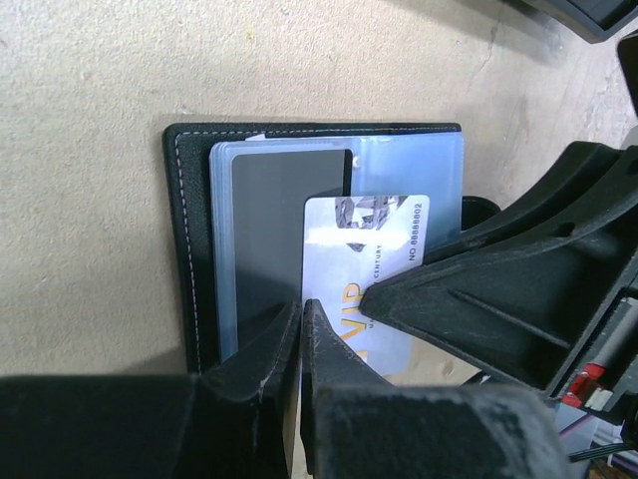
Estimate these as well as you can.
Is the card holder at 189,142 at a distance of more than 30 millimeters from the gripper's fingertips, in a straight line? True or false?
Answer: true
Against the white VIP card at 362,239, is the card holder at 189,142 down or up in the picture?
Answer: up
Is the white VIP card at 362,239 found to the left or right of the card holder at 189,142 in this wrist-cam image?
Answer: right
